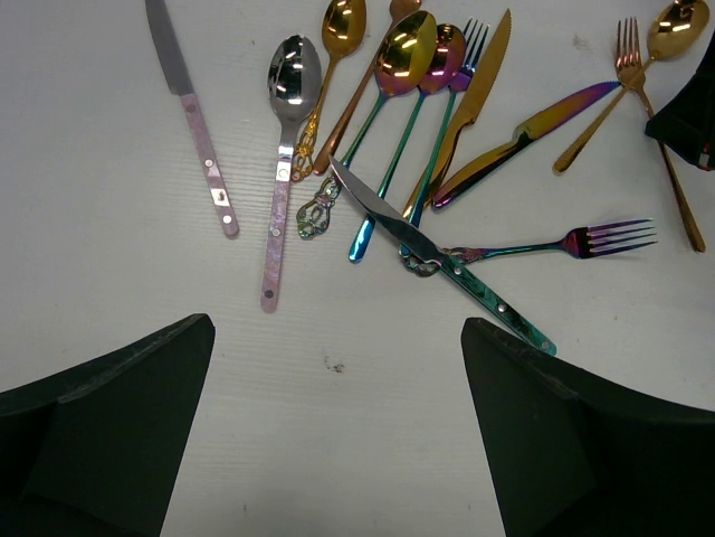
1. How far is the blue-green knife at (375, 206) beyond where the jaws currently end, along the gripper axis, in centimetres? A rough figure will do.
18 centimetres.
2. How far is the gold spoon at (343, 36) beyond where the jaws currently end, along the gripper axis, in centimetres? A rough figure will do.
28 centimetres.
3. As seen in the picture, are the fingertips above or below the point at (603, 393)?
Above.
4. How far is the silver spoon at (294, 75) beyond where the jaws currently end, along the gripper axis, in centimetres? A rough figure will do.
24 centimetres.
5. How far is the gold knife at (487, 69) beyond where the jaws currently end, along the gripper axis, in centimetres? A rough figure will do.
29 centimetres.
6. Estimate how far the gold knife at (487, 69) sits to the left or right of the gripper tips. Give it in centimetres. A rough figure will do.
Right by 12 centimetres.
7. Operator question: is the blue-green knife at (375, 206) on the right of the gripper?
Yes.
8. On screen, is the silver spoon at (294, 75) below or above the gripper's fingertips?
Above.
